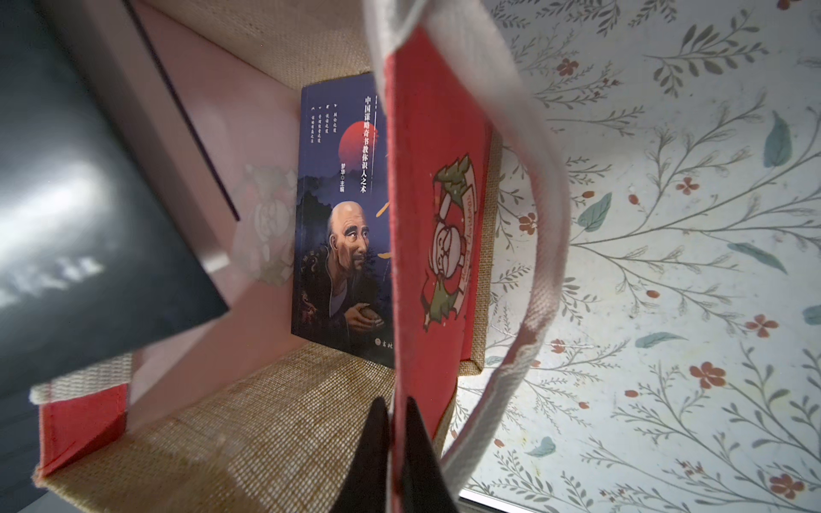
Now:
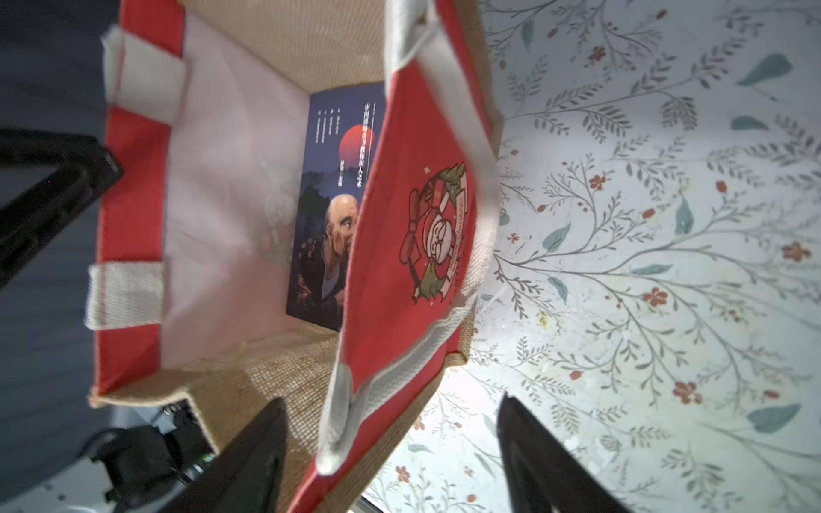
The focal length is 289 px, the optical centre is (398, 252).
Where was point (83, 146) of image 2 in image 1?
moved
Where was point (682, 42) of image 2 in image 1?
out of view
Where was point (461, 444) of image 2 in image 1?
hidden
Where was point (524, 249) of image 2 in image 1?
hidden
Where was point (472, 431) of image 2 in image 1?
hidden
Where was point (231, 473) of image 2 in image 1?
on the gripper
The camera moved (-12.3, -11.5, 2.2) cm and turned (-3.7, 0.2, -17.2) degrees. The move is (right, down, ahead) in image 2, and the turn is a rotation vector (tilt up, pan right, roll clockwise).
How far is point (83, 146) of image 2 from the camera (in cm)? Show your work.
Same point in image 1: it moved, so can't triangulate
Depth ≈ 16.1 cm
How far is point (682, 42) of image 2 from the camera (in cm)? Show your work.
Same point in image 1: out of view, so can't triangulate
Depth ≈ 25.6 cm
